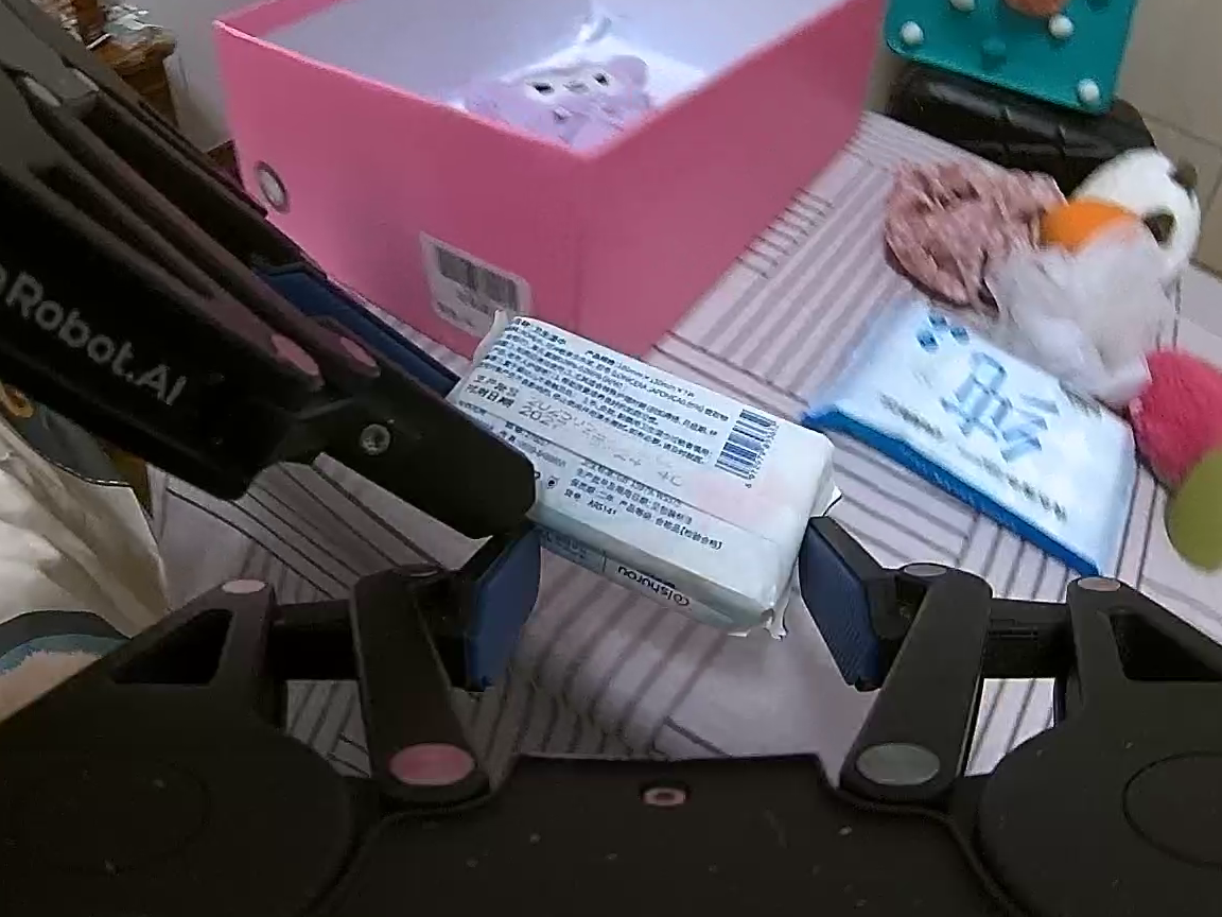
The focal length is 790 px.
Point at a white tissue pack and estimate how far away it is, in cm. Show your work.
Position in the image: (671, 487)
Edges: (592, 569), (670, 376)
Size in the image = sqrt((670 - 592)^2 + (569 - 376)^2) = 208 px
Real size ≈ 4.1 cm
Depth = focal length * real size / size in the image = 790 * 4.1 / 208 = 15.6 cm
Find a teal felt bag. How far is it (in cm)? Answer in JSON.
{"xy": [948, 18], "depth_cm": 84.4}
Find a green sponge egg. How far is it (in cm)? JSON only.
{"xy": [1214, 516], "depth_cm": 24.6}
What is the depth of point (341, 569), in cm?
23.4
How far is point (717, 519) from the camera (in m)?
0.14
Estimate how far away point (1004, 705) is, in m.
0.21
